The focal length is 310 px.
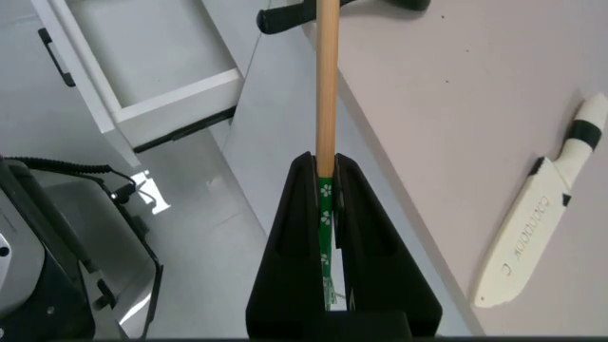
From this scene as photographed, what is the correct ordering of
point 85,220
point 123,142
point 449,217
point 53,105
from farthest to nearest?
point 53,105 > point 85,220 > point 123,142 > point 449,217

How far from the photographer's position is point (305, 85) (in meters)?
0.34

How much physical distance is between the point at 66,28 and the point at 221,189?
567mm

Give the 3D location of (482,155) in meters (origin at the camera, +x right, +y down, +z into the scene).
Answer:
(0.146, -0.014, 0.243)

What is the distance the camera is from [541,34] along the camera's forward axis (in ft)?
0.92

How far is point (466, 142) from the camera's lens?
240 mm

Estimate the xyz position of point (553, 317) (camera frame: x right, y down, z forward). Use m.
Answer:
(0.202, 0.115, 0.241)

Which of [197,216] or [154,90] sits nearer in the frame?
[154,90]

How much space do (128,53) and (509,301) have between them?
2.211 feet

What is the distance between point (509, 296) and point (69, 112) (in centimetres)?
105.5

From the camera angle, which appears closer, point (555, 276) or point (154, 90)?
point (555, 276)

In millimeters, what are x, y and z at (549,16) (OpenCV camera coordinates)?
(238, -149, 287)

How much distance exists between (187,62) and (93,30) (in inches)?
6.87

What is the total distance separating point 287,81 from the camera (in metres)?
0.37

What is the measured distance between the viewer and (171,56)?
1.949ft

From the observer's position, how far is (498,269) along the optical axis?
0.23 metres

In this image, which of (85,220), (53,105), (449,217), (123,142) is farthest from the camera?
(53,105)

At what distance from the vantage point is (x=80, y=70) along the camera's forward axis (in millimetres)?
397

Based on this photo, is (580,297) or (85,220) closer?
(580,297)

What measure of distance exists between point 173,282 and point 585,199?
908mm

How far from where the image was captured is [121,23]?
1.901 ft

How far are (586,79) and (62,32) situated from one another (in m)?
0.60

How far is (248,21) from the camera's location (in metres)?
0.38
